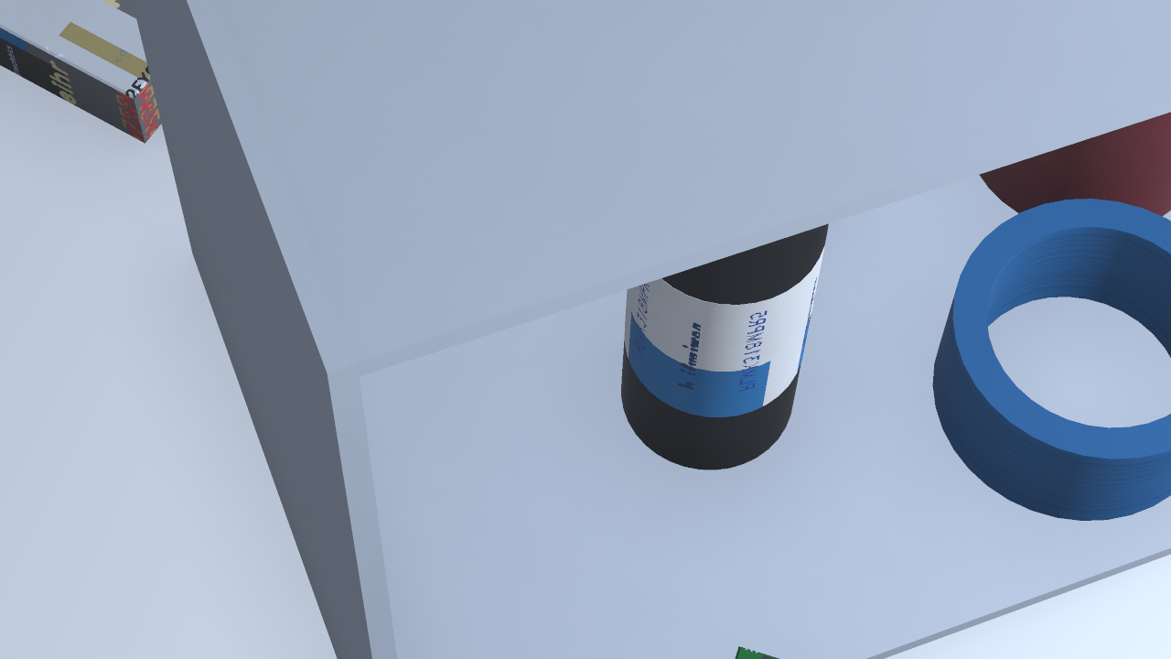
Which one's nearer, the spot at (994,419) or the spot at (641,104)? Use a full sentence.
Of the spot at (994,419) and the spot at (641,104), the camera is closer to the spot at (641,104).
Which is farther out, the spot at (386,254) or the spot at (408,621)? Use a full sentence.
Of the spot at (386,254) and the spot at (408,621), the more remote from the camera is the spot at (408,621).
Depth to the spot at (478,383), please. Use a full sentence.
The camera is separated from the spot at (478,383) by 86.3cm.
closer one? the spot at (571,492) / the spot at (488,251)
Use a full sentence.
Between the spot at (488,251) and the spot at (571,492), the nearer to the camera turns out to be the spot at (488,251).
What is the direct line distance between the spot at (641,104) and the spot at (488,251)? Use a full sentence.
The estimated distance from the spot at (488,251) to the spot at (641,104) is 5.0cm.
